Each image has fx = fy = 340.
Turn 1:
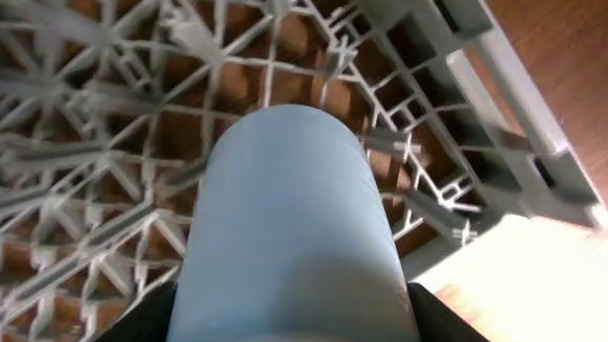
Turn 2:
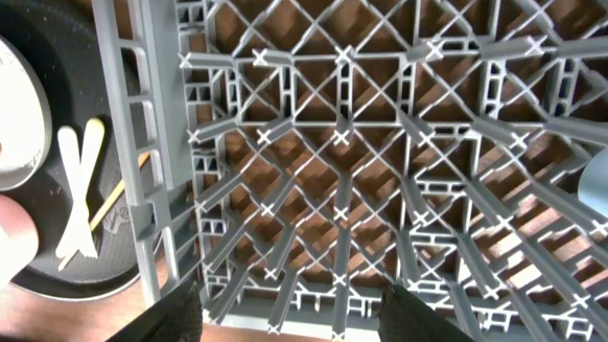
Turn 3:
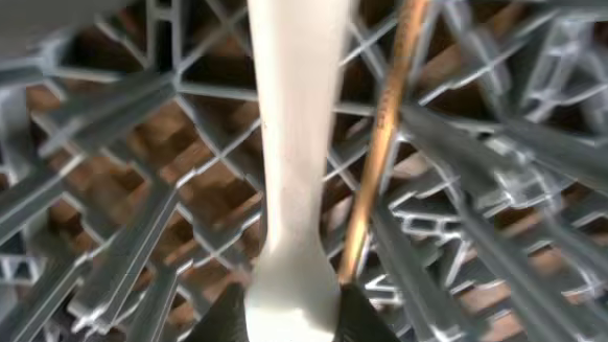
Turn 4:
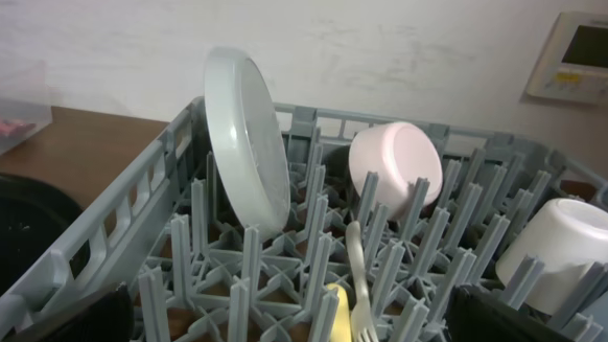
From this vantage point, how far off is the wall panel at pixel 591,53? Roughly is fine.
55 centimetres.
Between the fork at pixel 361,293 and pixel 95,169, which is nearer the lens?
The fork at pixel 361,293.
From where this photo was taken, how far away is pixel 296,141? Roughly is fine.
50 centimetres.
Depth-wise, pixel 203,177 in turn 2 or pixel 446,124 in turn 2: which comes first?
Pixel 446,124 in turn 2.
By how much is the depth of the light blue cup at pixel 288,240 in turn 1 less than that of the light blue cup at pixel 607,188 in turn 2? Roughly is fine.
17 centimetres.
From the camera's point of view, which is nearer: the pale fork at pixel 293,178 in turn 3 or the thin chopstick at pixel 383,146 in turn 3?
The pale fork.
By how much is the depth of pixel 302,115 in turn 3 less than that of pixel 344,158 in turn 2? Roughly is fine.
24 centimetres.
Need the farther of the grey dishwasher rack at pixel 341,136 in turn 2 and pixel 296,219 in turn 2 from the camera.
Pixel 296,219 in turn 2.
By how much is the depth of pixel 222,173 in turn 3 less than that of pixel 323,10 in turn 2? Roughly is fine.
11 centimetres.
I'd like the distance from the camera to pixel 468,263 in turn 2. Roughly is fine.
28 centimetres.
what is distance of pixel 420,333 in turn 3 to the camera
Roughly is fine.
12 centimetres.
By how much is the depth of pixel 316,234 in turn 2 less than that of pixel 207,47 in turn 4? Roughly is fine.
23 centimetres.
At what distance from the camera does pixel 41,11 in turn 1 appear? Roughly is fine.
22 centimetres.
